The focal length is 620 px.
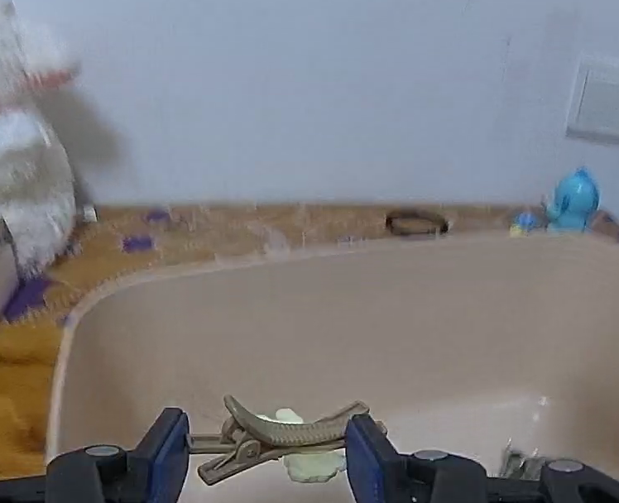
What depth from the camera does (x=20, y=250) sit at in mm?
444

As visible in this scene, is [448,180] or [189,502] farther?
[448,180]

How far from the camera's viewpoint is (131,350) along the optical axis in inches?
10.55

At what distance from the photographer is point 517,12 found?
21.86 inches

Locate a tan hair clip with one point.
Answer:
[281, 442]

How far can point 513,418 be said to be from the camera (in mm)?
356

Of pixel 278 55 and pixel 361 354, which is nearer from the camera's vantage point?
pixel 361 354

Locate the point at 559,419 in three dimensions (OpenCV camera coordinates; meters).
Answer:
(0.157, 0.103, 0.353)

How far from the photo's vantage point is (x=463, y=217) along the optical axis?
621mm

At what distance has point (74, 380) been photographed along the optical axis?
213mm

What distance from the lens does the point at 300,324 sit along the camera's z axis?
0.984ft

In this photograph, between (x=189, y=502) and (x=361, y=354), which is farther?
(x=361, y=354)

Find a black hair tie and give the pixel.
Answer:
(418,222)

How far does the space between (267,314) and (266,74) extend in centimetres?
32.5

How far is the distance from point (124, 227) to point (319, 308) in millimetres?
308

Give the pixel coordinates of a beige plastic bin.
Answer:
(434, 276)

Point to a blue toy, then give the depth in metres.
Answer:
(571, 202), 0.573 metres

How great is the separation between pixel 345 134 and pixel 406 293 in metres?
0.312

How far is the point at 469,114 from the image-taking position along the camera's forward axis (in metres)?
0.602

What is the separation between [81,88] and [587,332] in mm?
464

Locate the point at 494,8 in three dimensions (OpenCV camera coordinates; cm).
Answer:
(18.2, -23.6, 55.0)
